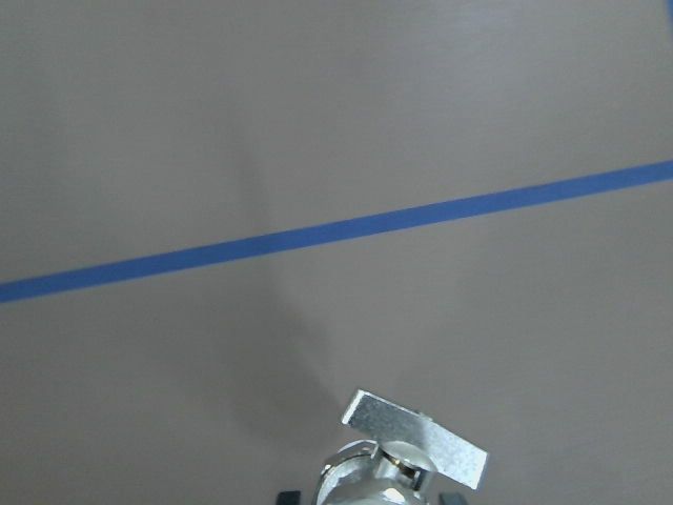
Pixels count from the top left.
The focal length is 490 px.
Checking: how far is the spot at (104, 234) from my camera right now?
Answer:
approx. 0.24 meters
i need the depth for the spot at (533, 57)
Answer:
approx. 0.25 meters
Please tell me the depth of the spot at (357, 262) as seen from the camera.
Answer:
approx. 0.25 meters
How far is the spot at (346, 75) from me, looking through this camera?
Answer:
approx. 0.25 meters
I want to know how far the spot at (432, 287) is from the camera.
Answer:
approx. 0.25 meters
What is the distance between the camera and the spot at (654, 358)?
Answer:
approx. 0.25 meters
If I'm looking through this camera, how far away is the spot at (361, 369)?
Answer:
approx. 0.24 meters
